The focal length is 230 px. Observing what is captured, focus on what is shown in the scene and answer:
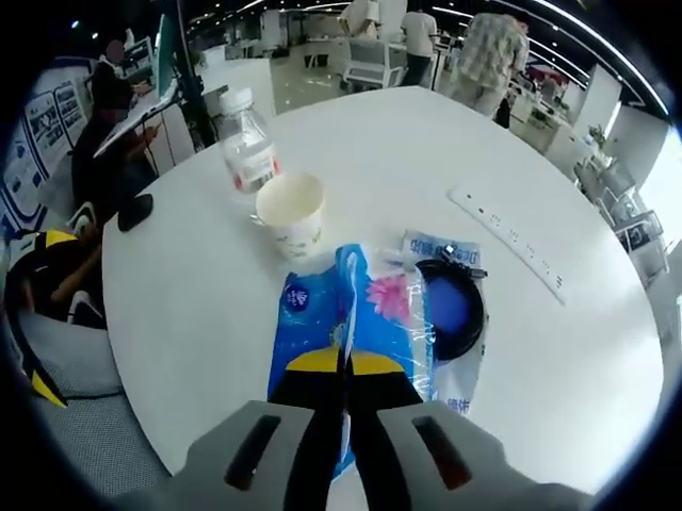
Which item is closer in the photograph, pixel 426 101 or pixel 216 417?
pixel 216 417

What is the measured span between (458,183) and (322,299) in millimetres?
342

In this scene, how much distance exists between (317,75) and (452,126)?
13.474ft

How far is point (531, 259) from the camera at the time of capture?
0.27 metres

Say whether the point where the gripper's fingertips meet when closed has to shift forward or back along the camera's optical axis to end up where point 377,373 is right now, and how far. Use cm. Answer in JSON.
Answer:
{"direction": "back", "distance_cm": 4.7}

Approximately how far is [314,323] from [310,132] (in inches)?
16.54

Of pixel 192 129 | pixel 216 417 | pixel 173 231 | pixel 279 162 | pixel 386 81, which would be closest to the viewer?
pixel 216 417

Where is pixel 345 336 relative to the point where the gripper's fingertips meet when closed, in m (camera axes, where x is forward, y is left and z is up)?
(-0.023, 0.011, 0.014)

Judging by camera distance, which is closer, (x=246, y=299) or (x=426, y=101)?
(x=246, y=299)

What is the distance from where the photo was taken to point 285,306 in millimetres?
149

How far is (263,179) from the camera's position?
22.8cm

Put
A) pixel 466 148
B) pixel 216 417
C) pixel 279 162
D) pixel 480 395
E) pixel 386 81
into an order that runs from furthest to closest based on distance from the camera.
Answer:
pixel 386 81, pixel 466 148, pixel 279 162, pixel 480 395, pixel 216 417

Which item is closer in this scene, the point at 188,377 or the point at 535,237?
the point at 188,377

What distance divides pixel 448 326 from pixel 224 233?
0.979ft

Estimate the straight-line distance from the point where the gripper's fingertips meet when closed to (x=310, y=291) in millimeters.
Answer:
49

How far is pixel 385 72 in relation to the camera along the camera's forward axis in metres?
1.67

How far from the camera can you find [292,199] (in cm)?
20.6

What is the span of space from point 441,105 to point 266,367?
2.741 ft

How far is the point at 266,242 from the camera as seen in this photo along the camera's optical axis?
27.4cm

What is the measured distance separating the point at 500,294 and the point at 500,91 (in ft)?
6.64

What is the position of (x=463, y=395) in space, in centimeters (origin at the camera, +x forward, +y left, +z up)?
(16.7, -11.8, -14.3)

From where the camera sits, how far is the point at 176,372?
17.5 centimetres

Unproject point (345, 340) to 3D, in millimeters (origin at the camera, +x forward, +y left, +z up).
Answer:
(104, -1, -43)

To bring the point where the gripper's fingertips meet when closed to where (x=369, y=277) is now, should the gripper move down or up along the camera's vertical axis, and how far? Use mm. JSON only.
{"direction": "up", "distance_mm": 41}

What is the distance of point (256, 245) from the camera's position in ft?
0.89

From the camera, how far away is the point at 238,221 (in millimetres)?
291

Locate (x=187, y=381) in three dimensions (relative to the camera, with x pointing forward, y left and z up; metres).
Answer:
(0.171, 0.173, -0.143)
